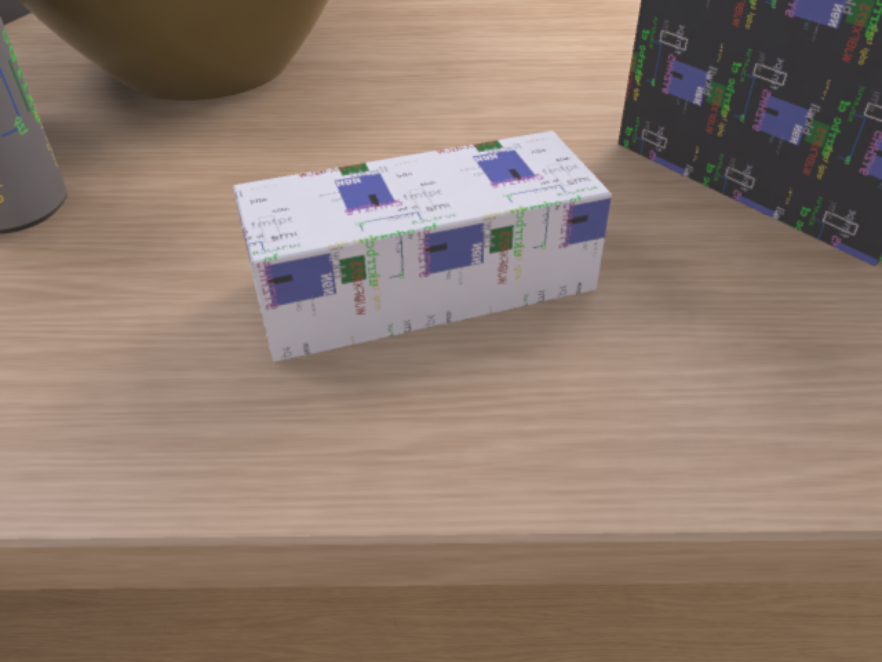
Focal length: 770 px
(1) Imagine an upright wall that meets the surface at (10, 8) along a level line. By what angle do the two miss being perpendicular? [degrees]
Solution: 90°
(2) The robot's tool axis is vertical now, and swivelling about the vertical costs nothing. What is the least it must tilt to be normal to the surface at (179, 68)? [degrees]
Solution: 54°
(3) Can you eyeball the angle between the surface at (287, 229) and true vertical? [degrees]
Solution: 90°
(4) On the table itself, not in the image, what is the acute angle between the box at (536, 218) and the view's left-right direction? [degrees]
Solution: 18°
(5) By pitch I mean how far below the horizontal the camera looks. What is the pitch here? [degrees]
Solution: 42°
